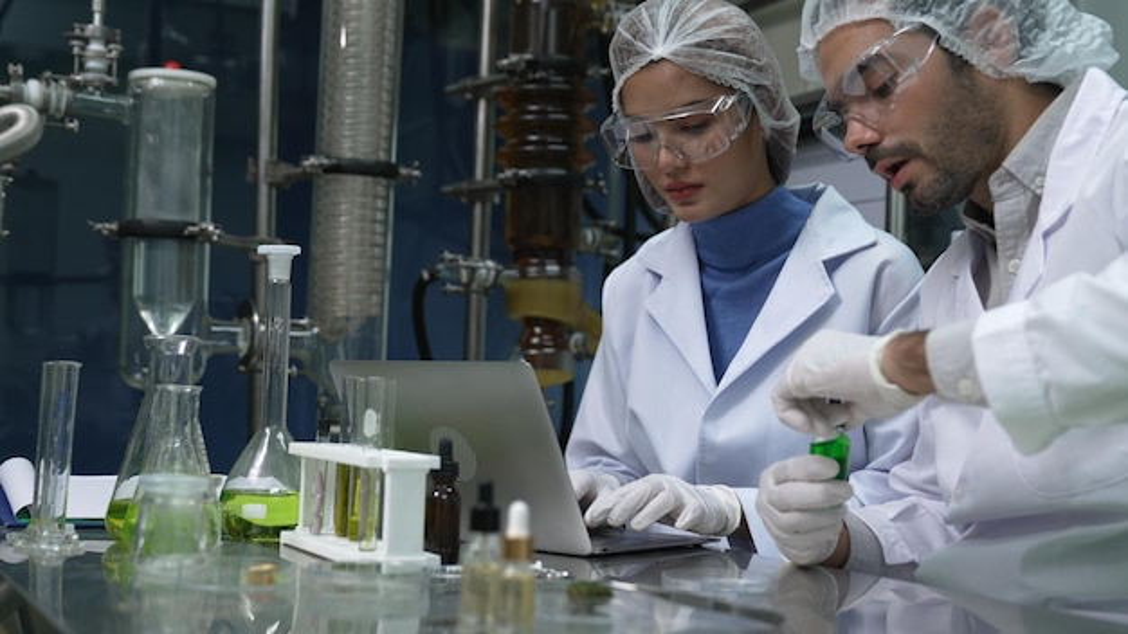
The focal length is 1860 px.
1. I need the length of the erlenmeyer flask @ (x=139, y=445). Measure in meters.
0.18 m
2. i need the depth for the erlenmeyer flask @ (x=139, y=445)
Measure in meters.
1.61 m
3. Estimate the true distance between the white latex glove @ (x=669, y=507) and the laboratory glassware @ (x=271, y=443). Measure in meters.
0.37 m
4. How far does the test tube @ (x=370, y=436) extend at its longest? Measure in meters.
0.14 m
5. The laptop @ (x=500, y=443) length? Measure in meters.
0.36 m
